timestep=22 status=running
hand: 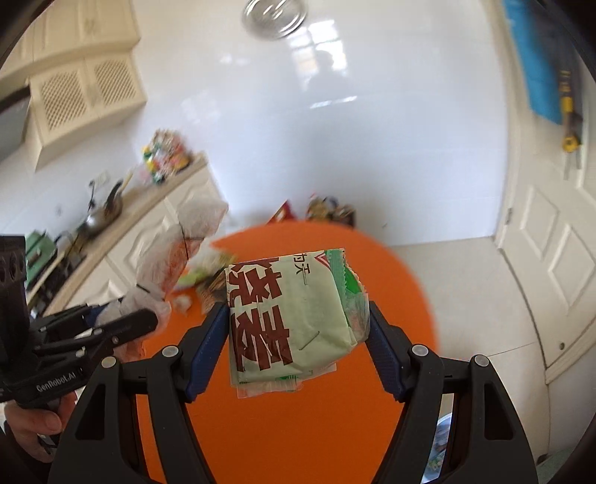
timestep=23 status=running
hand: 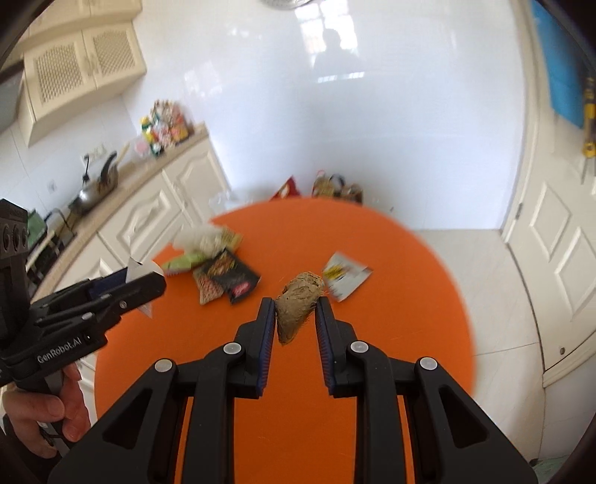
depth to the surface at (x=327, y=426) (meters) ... 0.162
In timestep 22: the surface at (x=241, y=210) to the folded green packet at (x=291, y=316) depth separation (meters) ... 1.380
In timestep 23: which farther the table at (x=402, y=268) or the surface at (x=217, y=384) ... table at (x=402, y=268)
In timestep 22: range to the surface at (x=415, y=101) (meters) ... 0.823
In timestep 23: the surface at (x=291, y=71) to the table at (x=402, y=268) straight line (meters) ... 1.021
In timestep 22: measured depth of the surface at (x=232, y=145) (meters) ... 1.191
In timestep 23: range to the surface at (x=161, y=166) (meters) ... 0.885
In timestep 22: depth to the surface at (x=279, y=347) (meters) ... 0.093
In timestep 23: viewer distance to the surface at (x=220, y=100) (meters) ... 1.004
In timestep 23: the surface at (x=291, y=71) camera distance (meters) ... 0.841
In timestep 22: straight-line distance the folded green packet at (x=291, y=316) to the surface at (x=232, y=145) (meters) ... 1.291
